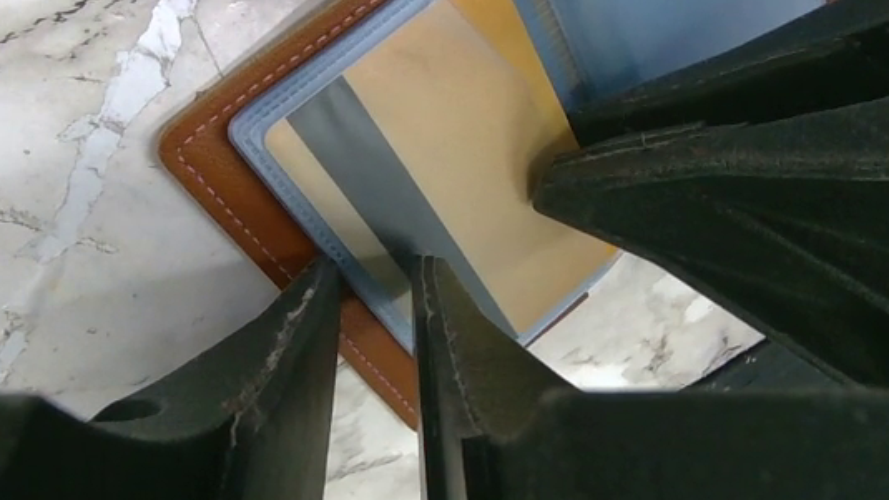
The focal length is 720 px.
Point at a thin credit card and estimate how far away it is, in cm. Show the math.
Pixel: (414, 147)
Edges: (359, 262), (560, 107)
Size in pixels = sqrt((560 - 359)^2 + (262 - 107)^2) = 254 px
Real size ≈ 5.6 cm
Depth = focal length * real size / size in pixels = 720 * 5.6 / 254 = 15.9 cm
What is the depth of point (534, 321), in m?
0.185
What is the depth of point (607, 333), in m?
0.211
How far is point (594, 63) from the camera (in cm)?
16.1
